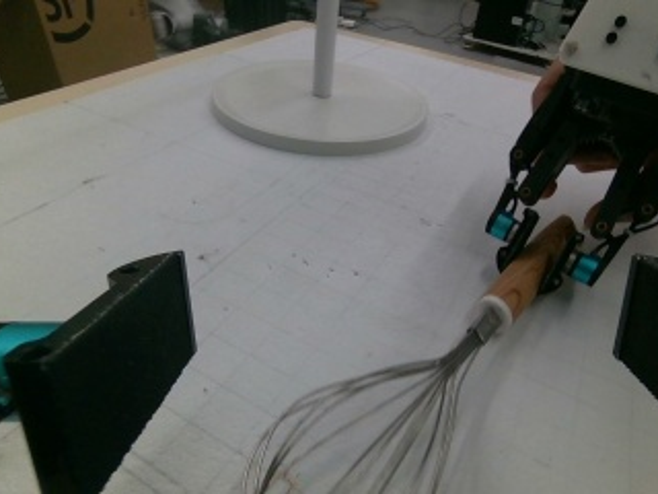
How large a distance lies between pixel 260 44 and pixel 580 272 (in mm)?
518

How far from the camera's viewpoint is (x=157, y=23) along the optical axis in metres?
2.18

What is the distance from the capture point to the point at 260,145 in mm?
376

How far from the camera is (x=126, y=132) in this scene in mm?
377

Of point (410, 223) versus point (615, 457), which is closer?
point (615, 457)

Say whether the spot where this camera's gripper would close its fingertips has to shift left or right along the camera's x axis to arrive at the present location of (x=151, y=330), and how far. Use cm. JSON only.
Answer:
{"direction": "left", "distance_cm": 4.8}

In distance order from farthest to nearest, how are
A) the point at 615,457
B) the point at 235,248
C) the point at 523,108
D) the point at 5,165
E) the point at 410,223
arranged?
the point at 523,108 > the point at 5,165 > the point at 410,223 > the point at 235,248 > the point at 615,457

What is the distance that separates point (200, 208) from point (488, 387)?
0.680 feet

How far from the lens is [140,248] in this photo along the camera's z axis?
26.8 cm

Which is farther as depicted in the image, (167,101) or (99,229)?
(167,101)

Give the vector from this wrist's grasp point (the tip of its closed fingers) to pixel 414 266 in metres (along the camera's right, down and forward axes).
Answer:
(0.034, 0.004, 0.156)

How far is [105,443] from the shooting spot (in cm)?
6.7

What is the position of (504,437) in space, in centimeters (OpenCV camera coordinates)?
(7.5, 8.2, 18.6)

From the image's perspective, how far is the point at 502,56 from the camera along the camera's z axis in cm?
285.7

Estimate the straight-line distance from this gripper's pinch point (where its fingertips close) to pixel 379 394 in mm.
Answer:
105

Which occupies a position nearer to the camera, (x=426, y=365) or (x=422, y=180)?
(x=426, y=365)

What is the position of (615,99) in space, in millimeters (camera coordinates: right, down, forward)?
(142, -73, 211)

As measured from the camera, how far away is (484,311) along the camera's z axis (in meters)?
0.21

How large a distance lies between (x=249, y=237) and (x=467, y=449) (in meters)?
0.17

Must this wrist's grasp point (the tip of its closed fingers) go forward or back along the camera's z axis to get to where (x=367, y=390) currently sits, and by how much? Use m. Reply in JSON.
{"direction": "forward", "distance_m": 0.088}

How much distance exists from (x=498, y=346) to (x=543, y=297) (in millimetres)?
53

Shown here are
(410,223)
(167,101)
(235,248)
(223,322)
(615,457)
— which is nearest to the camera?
(615,457)

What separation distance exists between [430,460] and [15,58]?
194.5cm

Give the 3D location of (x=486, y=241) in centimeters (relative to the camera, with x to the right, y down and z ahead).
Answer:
(10.5, -0.3, 29.2)

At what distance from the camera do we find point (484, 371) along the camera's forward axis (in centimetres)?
21.1

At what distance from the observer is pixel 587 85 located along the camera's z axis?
0.22 metres

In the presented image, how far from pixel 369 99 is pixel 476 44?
3008 mm
